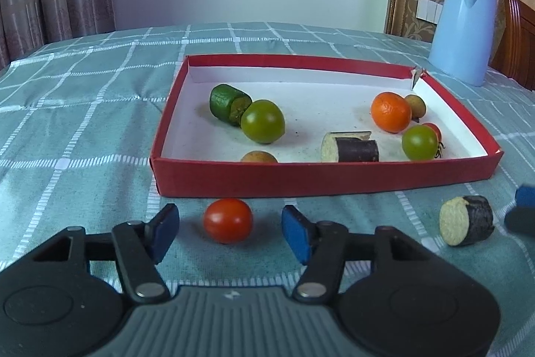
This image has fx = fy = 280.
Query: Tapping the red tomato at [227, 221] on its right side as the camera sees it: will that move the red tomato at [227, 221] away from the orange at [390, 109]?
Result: Yes
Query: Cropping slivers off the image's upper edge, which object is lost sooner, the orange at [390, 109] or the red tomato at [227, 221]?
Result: The orange
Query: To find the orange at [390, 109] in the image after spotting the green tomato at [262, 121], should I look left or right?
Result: Right
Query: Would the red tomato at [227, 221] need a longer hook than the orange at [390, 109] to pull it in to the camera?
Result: No
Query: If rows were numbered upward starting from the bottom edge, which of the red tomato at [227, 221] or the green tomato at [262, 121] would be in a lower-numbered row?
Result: The red tomato
